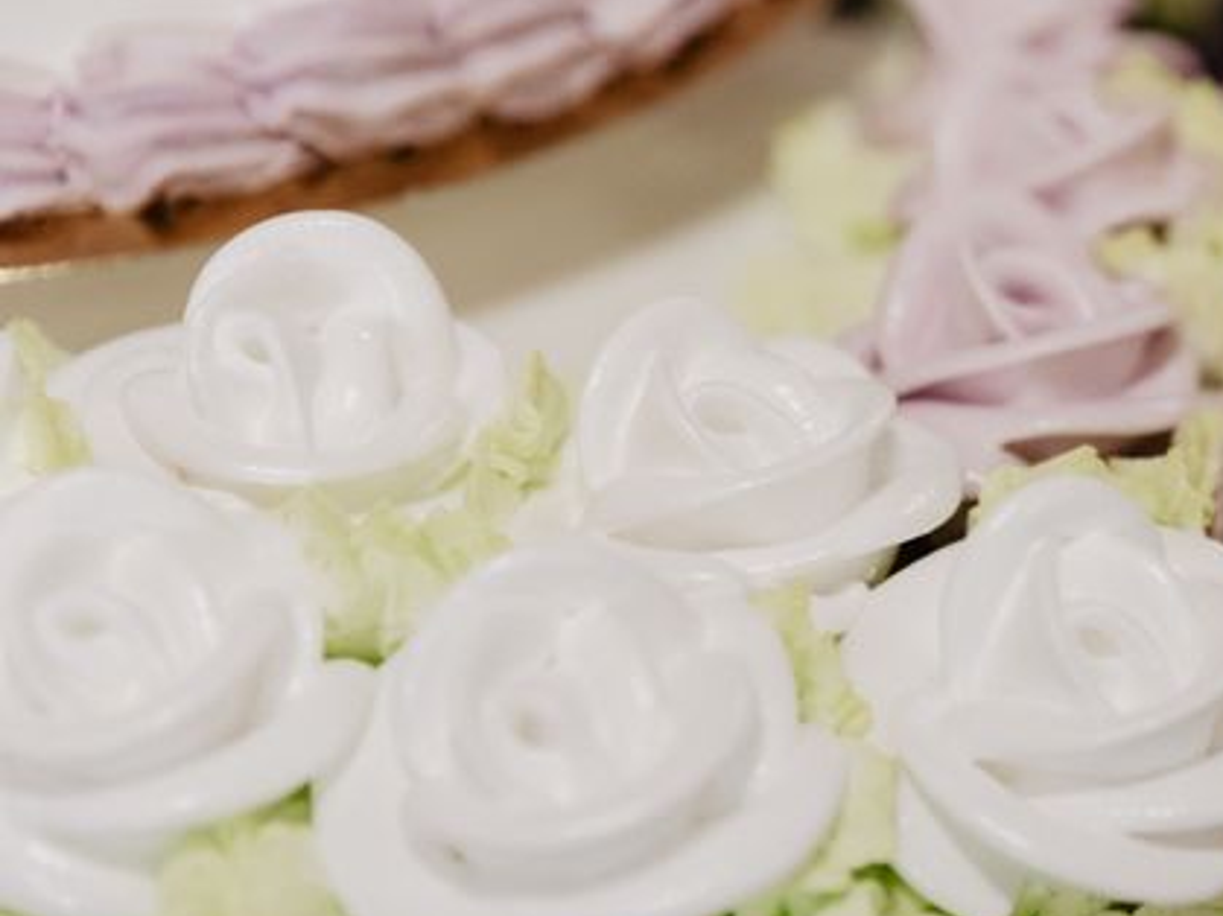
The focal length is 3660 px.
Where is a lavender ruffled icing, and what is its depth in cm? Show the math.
Pixel: (1023, 334)
Endpoints: (891, 272), (1189, 409)
Apparent span = √((1189 − 891)² + (409 − 272)²) = 328 px
Real span ≈ 3.3 cm
Distance from the camera = focal length × real span ÷ apparent span = 3660 × 3.3 ÷ 328 = 36.8 cm
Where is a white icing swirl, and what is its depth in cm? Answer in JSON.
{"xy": [576, 786], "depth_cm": 30.9}
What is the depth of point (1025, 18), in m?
0.435
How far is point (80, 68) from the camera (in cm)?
37.7
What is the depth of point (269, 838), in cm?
31.4
